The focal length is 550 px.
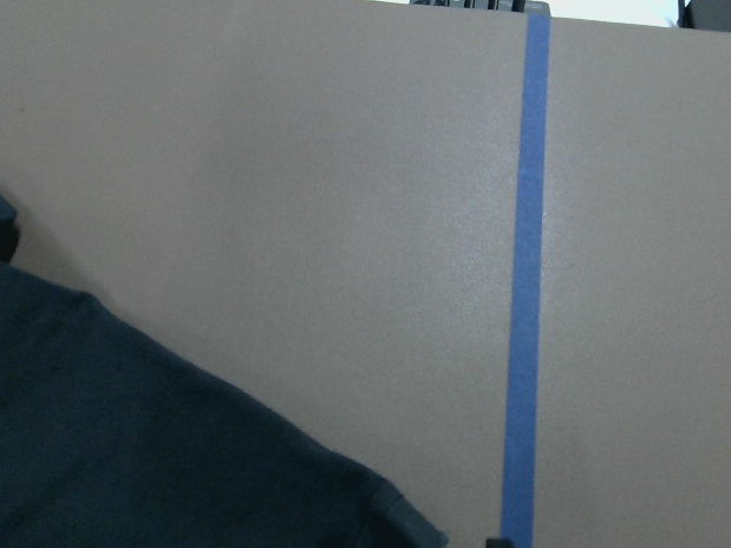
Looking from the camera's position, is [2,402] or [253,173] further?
[253,173]

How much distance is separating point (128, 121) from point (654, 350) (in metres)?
0.225

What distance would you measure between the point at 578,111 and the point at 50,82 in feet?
0.751

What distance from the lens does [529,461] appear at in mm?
177

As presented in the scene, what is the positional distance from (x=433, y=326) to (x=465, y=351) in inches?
0.55

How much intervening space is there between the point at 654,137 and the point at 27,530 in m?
0.269

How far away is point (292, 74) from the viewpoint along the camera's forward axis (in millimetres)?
240

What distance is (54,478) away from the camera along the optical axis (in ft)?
0.579

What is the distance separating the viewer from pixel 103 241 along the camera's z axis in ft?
0.688

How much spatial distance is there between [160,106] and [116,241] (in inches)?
2.52

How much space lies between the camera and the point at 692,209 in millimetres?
212

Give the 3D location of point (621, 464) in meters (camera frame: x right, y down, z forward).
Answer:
(0.083, 0.062, 0.176)

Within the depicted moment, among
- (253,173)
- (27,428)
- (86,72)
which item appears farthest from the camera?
(86,72)

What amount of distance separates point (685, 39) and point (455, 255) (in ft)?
0.505

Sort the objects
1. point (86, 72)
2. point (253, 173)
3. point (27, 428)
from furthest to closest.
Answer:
point (86, 72) → point (253, 173) → point (27, 428)

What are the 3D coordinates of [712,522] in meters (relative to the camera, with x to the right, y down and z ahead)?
(0.109, 0.078, 0.169)

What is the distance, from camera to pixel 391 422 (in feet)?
0.599

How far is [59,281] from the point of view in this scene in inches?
8.03

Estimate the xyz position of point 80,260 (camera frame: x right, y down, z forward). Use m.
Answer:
(-0.107, -0.005, 0.207)

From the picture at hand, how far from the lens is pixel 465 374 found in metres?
0.188

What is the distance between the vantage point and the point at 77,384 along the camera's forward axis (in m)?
0.188

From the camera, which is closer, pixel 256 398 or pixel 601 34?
pixel 256 398

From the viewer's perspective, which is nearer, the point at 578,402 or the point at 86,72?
the point at 578,402
